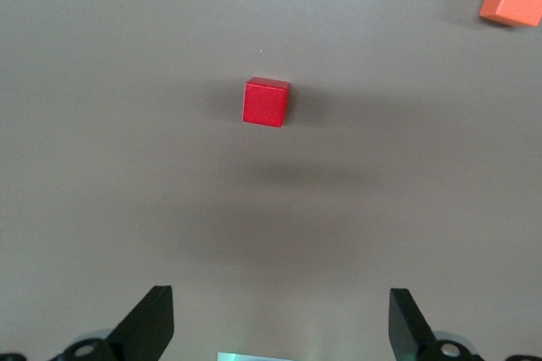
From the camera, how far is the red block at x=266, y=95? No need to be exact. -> approximately 0.44 m
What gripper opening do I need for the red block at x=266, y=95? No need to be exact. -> approximately 0.05 m
